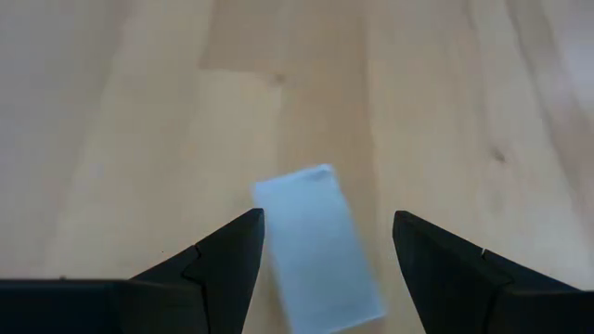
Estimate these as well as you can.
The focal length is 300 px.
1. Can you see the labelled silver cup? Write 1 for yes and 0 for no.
0
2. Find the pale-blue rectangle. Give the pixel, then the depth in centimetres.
x=319, y=250, 11 centimeters
